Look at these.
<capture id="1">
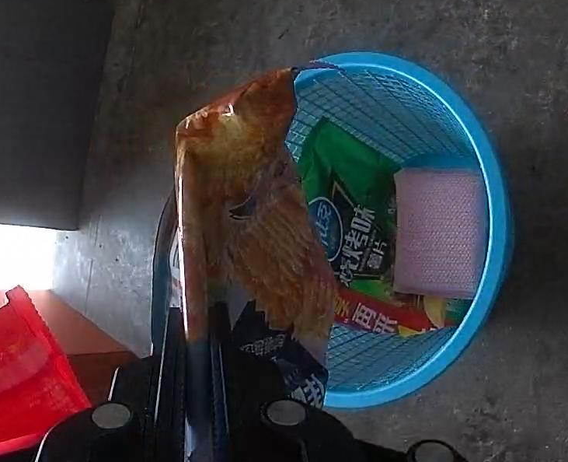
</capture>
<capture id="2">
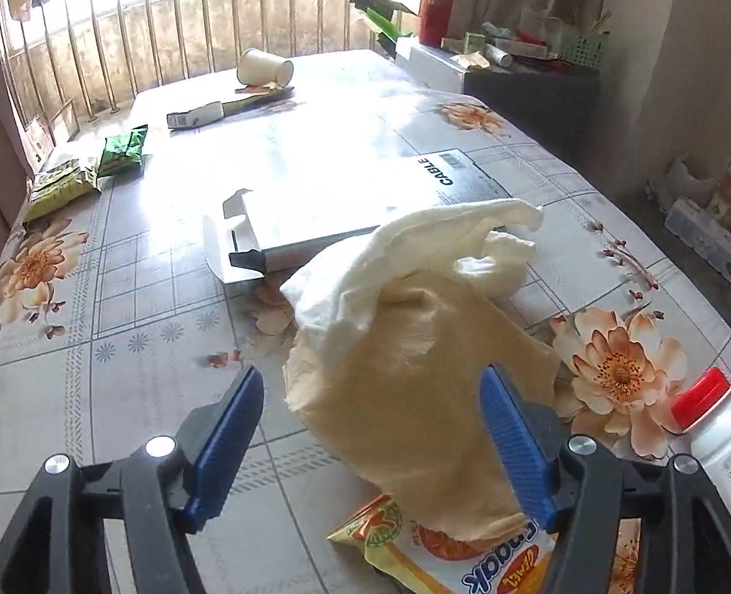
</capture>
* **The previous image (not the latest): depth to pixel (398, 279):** 0.409 m.
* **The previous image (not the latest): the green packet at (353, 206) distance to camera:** 0.435 m.
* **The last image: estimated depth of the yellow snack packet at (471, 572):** 0.119 m.
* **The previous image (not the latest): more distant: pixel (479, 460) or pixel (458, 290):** Pixel (479, 460).
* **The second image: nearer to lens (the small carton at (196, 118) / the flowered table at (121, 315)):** The flowered table.
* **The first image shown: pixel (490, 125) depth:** 0.459 m.
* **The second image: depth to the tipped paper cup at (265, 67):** 0.556 m.
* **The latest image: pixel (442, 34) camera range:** 0.879 m.
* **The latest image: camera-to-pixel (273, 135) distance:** 0.374 m.
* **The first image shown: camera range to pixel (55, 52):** 0.906 m.
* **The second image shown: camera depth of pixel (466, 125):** 0.395 m.
